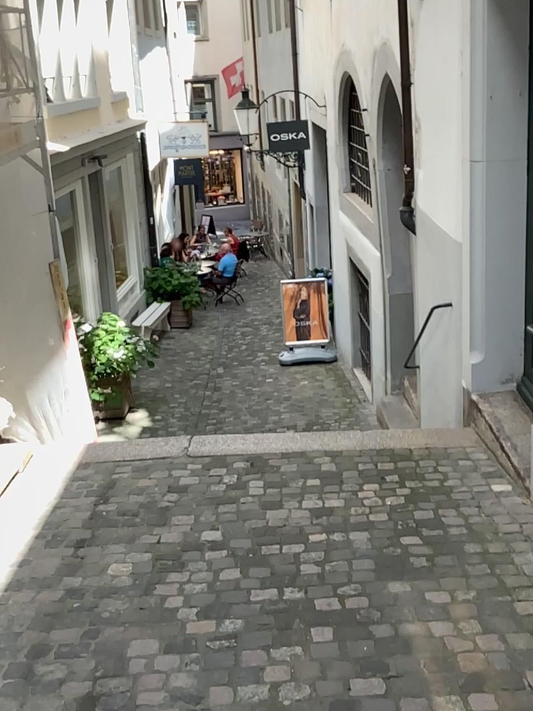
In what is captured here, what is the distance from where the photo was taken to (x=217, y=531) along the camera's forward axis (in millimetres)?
3874

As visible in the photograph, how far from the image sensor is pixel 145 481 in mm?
4602

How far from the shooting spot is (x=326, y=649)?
9.38 ft

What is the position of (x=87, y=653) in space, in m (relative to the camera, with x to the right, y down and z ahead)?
(-0.57, 0.94, 2.95)

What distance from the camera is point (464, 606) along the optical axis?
306 cm

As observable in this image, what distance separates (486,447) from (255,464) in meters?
1.24

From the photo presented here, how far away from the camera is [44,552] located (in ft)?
12.4

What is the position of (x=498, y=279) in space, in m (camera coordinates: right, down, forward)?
(1.28, -0.42, 4.87)

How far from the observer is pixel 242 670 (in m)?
2.78

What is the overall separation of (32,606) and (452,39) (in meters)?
3.56

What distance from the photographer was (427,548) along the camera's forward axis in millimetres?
3557

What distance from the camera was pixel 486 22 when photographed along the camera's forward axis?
454 centimetres

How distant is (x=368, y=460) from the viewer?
4.70 metres

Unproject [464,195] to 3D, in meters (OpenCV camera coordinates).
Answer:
(1.09, -0.88, 4.85)
